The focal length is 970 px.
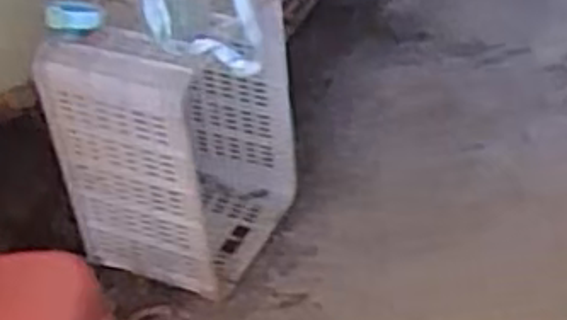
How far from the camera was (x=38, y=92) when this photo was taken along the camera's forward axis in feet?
5.213

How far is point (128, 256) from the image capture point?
5.732 feet

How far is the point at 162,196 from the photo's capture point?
159.4cm

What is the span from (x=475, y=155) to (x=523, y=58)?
0.303 meters

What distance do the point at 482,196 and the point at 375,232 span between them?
13.49 inches

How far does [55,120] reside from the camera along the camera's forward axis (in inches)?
63.10

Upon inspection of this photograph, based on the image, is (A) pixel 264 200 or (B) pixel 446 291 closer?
(B) pixel 446 291

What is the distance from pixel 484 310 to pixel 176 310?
0.559m

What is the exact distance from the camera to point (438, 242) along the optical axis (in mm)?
1874

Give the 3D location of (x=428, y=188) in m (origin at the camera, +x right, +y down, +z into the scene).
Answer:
(0.318, 0.062, 2.115)

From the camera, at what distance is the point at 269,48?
1.637 m

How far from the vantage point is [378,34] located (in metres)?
2.326

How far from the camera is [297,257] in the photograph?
1.848m

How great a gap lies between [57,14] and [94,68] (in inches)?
3.76

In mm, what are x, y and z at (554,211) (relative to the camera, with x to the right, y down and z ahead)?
(572, 110, 2009)

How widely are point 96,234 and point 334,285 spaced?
440 millimetres

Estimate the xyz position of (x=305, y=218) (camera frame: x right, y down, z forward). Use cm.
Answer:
(4.4, 11.8, 194.0)

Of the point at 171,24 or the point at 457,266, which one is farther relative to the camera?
the point at 457,266

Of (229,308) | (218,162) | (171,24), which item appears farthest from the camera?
(218,162)

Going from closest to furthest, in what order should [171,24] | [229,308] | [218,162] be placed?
[171,24] < [229,308] < [218,162]

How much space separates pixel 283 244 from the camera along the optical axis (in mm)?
1873

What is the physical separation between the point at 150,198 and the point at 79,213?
0.186m

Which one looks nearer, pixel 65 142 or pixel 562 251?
pixel 65 142
